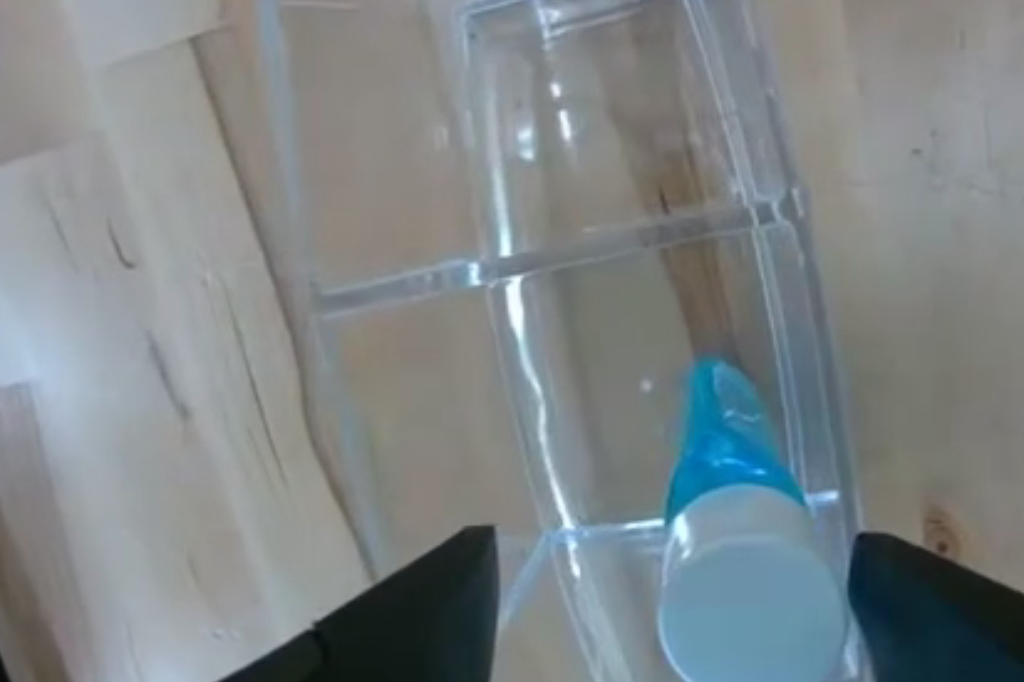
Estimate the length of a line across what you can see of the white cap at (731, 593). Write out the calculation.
True span ≈ 2.2 cm
Opposite edges: (663, 585), (843, 608)
Apparent span = √((843 - 663)² + (608 - 585)²) = 181 px
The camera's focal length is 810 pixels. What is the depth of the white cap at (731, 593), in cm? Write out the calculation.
Distance from the camera = focal length · true span / apparent span = 810 · 2.2 / 181 = 9.8 cm
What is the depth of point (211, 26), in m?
0.197
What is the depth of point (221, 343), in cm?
21.9
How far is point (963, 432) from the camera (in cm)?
19.6
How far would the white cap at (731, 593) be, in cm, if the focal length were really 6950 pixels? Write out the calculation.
Distance from the camera = focal length · true span / apparent span = 6950 · 2.2 / 181 = 84.5 cm
